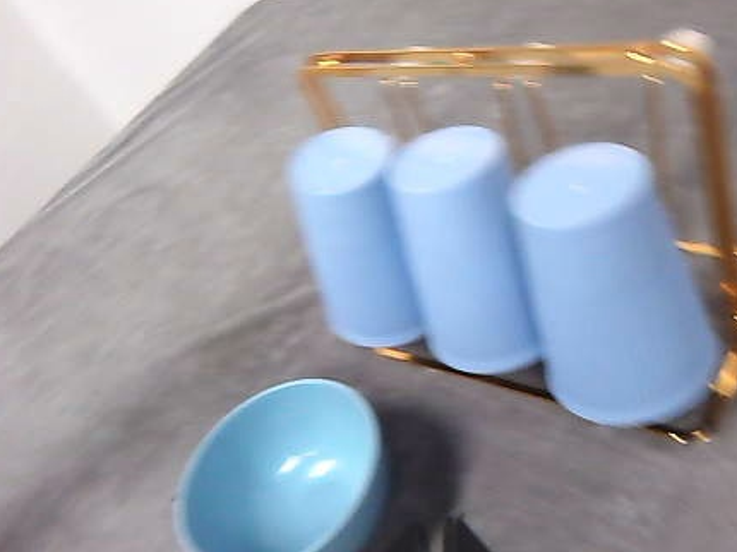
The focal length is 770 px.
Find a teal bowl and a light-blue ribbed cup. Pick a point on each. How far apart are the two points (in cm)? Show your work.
Teal bowl: pixel (283, 489), depth ≈ 45.4 cm
Light-blue ribbed cup: pixel (633, 348), depth ≈ 33.2 cm
Offset in the image plane ≈ 19.2 cm
Depth offset = 45.4 − 33.2 = 12.2 cm
Straight-line distance = √(offset in the image plane² + depth offset²) = √(19.2² + 12.2²) = 22.7 cm
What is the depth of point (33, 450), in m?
0.599
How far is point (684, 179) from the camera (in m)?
0.502
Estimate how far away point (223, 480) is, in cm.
44.3
